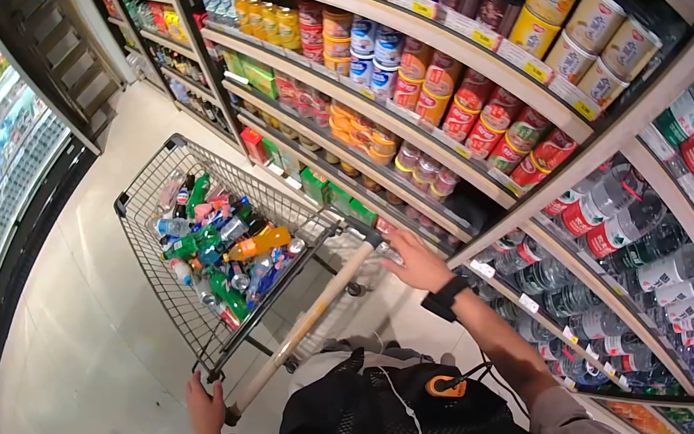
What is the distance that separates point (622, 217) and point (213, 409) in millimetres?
893

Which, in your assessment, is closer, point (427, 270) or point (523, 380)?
point (523, 380)

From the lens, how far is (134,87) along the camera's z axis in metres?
1.792

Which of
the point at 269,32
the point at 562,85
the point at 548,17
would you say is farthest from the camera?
the point at 269,32

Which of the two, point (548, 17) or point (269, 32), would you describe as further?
point (269, 32)

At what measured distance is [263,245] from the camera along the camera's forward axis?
1024 millimetres

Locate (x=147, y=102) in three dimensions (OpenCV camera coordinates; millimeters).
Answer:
(-1444, -840, 1777)

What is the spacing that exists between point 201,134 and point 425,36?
1719 mm

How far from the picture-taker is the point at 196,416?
15.73 inches

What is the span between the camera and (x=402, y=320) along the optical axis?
4.634 feet

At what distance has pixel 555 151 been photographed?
1.569 ft

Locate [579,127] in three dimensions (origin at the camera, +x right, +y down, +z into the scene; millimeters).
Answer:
(357, -147, 365)

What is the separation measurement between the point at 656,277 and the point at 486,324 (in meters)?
0.516

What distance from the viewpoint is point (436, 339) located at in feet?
4.443

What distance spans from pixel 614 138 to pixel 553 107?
11.6 cm

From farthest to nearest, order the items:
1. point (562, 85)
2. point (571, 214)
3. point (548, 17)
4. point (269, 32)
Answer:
point (269, 32) → point (571, 214) → point (562, 85) → point (548, 17)

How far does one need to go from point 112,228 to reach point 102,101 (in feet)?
4.001

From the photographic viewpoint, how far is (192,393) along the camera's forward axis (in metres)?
0.446

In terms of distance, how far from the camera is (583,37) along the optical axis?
0.278 metres

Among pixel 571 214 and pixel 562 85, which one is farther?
pixel 571 214

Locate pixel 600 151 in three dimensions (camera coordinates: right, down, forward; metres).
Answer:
(0.357, -0.100, 0.321)

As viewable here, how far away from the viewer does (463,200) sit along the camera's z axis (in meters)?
0.890

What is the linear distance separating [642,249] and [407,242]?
1.911 feet
